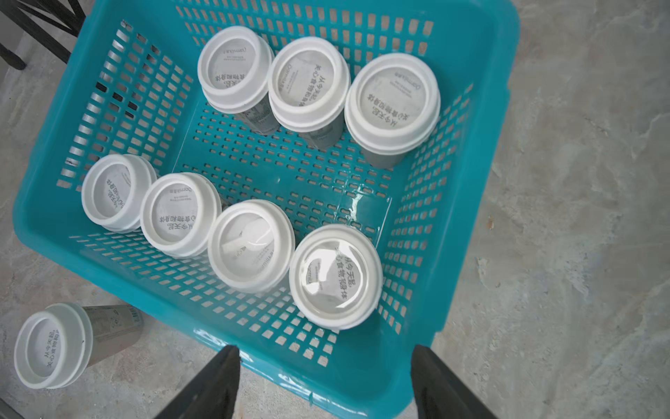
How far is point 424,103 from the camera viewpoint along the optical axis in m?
0.180

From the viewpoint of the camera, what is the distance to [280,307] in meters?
0.202

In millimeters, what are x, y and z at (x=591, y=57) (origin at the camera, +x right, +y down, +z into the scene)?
(261, -149, 231)

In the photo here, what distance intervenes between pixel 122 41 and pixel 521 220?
1.405ft

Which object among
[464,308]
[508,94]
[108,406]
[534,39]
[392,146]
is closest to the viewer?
[508,94]

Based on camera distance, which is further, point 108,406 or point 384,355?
point 108,406

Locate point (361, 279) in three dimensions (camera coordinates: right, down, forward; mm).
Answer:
(26, 41, 172)

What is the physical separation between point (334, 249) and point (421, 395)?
105 mm

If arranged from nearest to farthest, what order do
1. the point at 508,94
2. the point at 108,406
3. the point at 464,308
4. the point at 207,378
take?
the point at 207,378, the point at 508,94, the point at 464,308, the point at 108,406

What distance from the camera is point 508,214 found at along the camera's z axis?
0.227m

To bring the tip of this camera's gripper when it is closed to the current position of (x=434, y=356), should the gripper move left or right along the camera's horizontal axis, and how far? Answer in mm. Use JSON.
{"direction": "right", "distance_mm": 39}

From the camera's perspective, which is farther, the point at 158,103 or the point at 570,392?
the point at 158,103

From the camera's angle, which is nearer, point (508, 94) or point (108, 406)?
point (508, 94)

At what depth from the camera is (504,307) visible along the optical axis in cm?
21.7

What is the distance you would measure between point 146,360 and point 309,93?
1.119 feet

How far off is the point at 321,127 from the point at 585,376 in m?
0.300

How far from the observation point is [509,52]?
0.143 meters

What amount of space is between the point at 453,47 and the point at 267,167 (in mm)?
206

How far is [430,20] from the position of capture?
0.168 m

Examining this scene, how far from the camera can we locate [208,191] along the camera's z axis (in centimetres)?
21.0

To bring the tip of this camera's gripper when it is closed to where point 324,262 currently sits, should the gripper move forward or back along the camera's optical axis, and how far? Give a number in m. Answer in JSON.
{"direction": "forward", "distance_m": 0.086}

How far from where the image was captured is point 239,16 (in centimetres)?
22.3

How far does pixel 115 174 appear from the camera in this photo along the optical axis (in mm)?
231

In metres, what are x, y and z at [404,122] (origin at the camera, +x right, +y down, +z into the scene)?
(0.062, -0.071, 0.184)

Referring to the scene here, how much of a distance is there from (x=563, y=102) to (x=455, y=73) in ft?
0.463

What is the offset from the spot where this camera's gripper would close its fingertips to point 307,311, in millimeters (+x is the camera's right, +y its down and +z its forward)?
(-13, 12, 76)

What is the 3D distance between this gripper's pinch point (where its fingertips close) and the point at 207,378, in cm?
4.4
